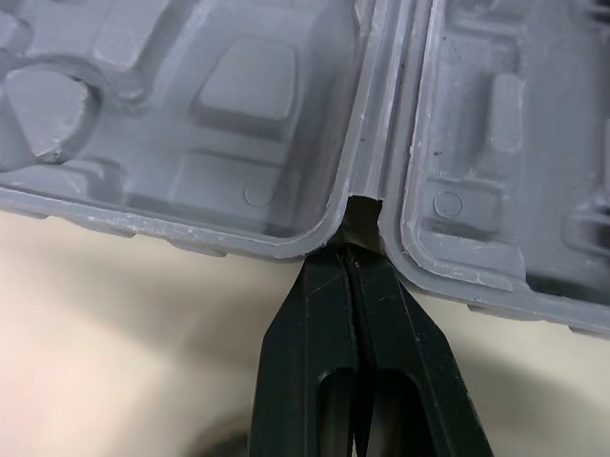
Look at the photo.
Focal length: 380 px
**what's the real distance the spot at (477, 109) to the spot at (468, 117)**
That's roughly 0.4 cm.

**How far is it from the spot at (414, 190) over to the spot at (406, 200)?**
It's about 0.3 cm.

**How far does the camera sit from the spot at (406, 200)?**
That's 8.3 cm.

